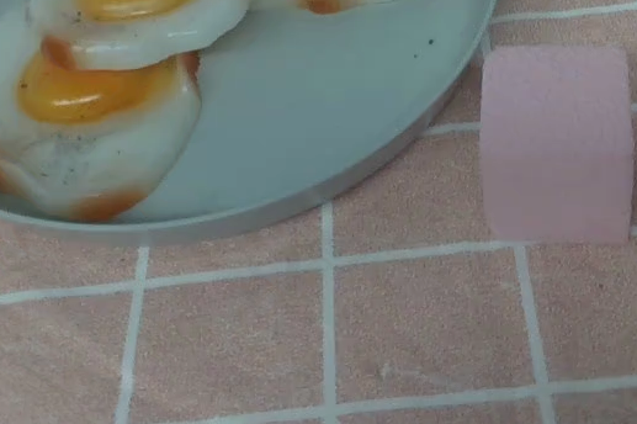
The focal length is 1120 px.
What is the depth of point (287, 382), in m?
0.253
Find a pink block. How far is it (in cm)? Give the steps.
Position in the image: (556, 86)
Endpoints: (554, 240), (559, 46)
Apparent size = sqrt((559 - 554)^2 + (240 - 46)^2) = 194 px
Actual size: about 4.7 cm
Depth = focal length * actual size / apparent size = 1120 * 4.7 / 194 = 27.1 cm
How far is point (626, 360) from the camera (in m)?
0.247
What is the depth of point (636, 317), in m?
0.255
